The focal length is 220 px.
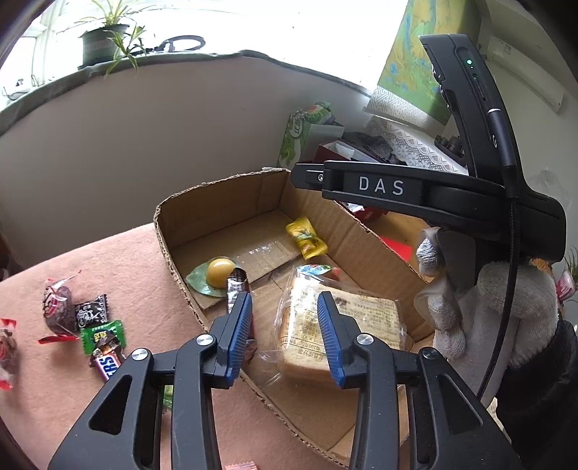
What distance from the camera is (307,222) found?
26.5 centimetres

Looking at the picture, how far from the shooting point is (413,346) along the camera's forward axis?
192mm

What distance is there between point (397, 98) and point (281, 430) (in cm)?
135.0

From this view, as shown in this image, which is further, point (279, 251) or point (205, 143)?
point (205, 143)

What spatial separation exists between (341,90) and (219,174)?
24.19 inches

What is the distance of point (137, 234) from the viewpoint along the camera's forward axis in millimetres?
217

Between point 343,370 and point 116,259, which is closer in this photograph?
point 343,370

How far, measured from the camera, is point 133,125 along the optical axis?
434mm

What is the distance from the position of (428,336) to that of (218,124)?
720mm

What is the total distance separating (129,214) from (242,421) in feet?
2.36

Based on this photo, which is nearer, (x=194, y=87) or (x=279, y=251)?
(x=279, y=251)

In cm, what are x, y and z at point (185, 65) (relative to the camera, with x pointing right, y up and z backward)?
(-25.9, 45.4, -40.1)

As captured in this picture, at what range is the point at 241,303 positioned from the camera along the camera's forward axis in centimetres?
10.8

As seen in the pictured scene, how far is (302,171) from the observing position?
151mm

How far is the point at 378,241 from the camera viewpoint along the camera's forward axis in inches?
8.18

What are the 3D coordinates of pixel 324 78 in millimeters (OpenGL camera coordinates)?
(150, 617, -672)

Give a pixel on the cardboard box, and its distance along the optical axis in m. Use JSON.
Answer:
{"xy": [217, 202], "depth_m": 0.223}

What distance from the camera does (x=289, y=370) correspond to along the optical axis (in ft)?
0.45
